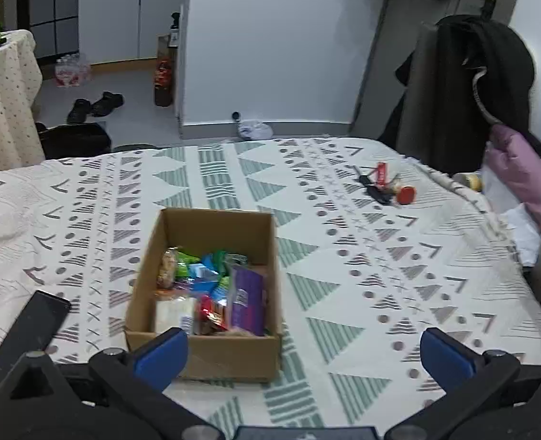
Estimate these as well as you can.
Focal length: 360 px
[request] Estimate how far from the lens the spot at (525, 182) is. [centimetres] No need to be exact. Format: JSON
[reply] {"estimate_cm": 68}
[request] Depth-wise, which is further back, the spot at (293, 16) or the spot at (14, 290)? Format: JSON
[reply] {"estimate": "spot at (293, 16)"}
[request] From the camera, how far is the spot at (206, 347)? [centimetres] No need to be exact. Format: JSON
[reply] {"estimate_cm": 32}
